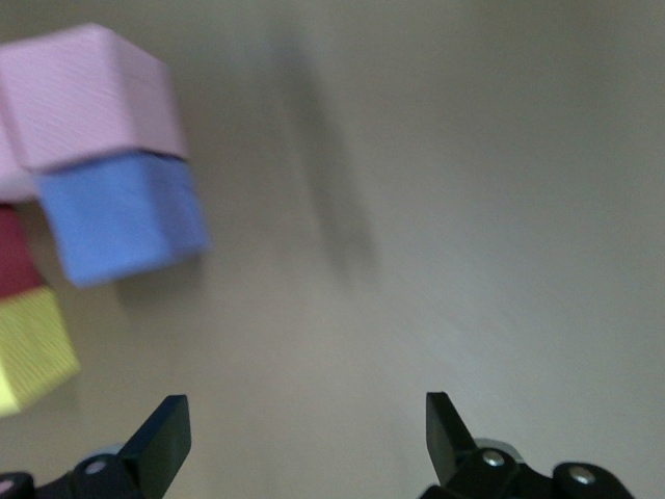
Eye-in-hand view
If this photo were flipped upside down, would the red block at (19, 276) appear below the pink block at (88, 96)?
no
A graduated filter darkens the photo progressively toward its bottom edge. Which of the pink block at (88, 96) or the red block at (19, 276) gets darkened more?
the red block
